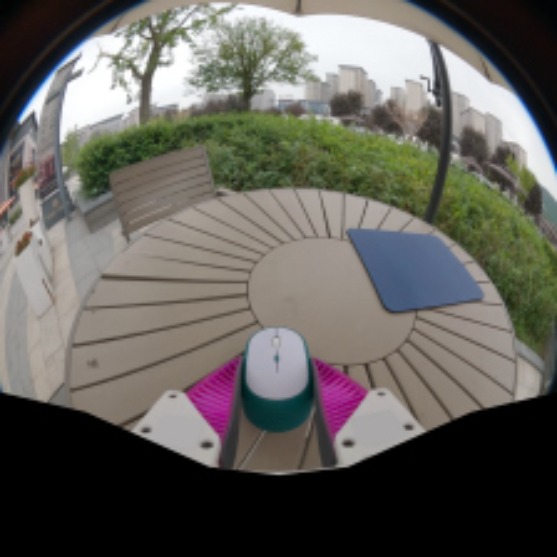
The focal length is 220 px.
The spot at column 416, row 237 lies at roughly 15.9 inches from the camera.
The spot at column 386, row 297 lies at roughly 10.6 inches from the camera.
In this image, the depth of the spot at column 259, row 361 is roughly 5.4 inches.
